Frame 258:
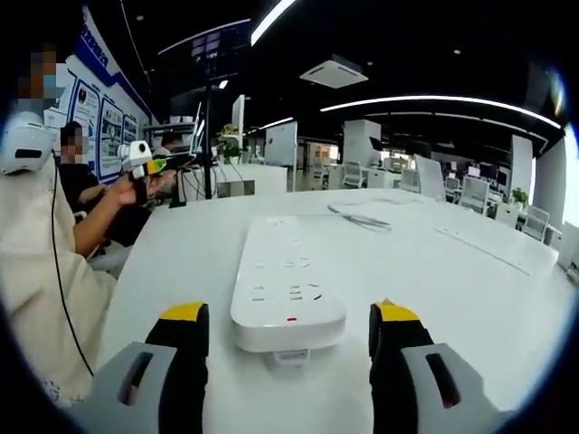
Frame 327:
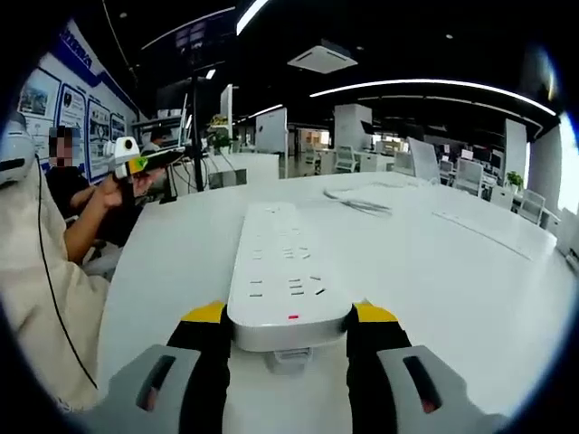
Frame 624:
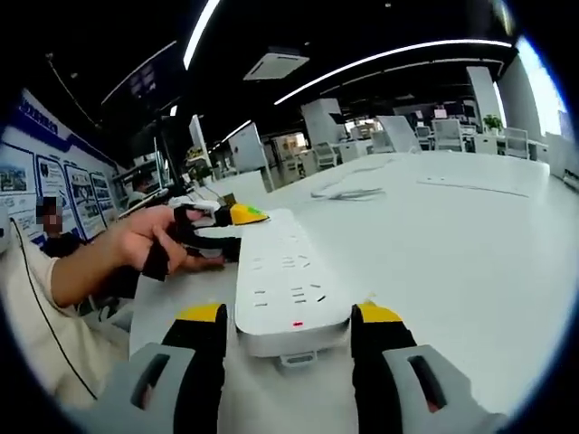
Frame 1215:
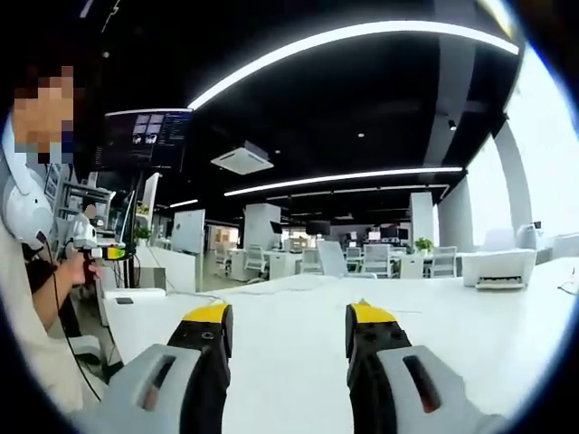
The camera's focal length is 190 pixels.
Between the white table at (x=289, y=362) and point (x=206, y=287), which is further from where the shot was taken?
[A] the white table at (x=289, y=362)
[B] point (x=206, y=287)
B
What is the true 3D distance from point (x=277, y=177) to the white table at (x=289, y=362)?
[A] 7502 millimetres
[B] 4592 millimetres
B
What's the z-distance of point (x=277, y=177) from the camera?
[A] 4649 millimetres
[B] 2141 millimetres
A
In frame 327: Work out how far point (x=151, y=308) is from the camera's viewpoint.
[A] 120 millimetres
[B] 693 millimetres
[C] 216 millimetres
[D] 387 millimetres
A
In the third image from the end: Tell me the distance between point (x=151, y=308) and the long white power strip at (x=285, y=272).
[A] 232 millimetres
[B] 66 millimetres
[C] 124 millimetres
C
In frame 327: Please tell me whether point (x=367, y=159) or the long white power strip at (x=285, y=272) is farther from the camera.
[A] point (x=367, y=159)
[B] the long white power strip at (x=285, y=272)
A
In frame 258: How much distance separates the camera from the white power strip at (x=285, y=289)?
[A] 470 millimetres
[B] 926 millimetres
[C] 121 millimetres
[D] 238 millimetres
C
